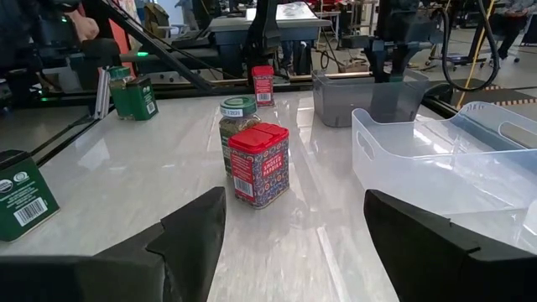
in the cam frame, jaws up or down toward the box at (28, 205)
down
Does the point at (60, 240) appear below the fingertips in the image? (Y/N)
Y
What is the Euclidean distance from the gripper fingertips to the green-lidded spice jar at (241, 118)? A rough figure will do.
9 in
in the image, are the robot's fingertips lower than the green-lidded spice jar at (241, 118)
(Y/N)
Y
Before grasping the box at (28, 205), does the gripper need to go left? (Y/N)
Y
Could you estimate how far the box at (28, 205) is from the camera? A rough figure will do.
12 in
